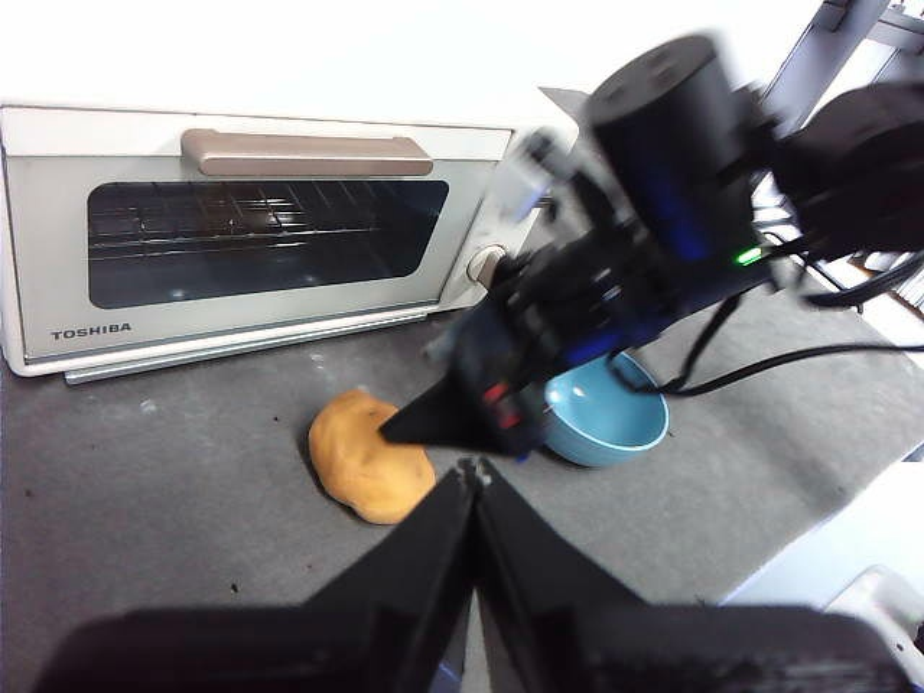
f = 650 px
Input: so is the golden-brown potato located at (368, 455) left of the tool tip or what
Return a boolean.
Output: true
Input: Tell me how much farther the gripper must advance to line up with the golden-brown potato located at (368, 455). (in centimetres)
Output: 24.2 centimeters
Input: Tool tip moves 20 centimeters along its heading. Still short of the blue bowl located at (614, 419) afterwards? Return a boolean.
Output: true
Input: What lateral offset do the fingertips have to make up to be aligned with the shut cream oven located at (262, 233) in centimetres?
Output: left 12.9 centimeters
Input: The shut cream oven located at (262, 233) — how far ahead of the fingertips along the approach axis in centimetres?
Output: 29.3 centimeters
Input: Is the blue bowl located at (614, 419) leftward or rightward of the gripper?
Output: right
